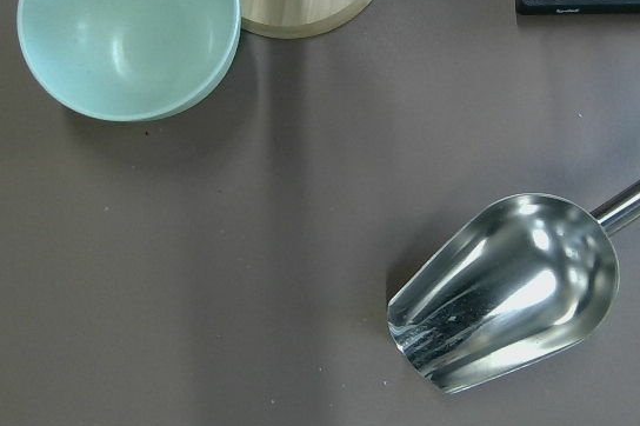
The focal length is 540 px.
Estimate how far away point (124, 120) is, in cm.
31.9
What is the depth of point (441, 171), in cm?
37.4
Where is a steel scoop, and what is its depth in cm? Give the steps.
Pixel: (521, 284)
Endpoints: (546, 195), (600, 320)
Span in pixels = √((600 − 546)² + (320 − 195)²) = 136 px
Actual span ≈ 8.1 cm
Distance from the camera = focal length × actual span / span in pixels = 540 × 8.1 / 136 = 32.2 cm
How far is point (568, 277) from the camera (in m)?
0.337
